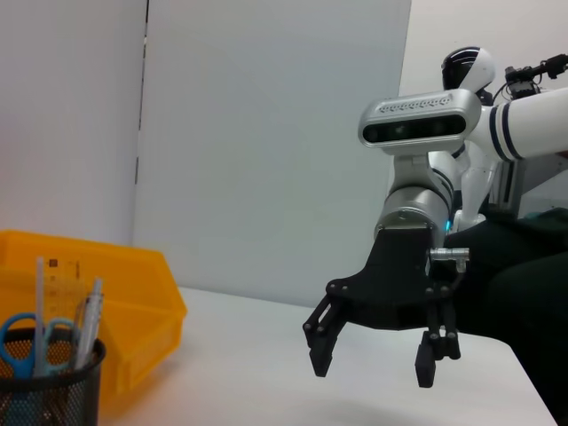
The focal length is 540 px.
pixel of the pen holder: [49, 390]
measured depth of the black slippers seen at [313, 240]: no black slippers in view
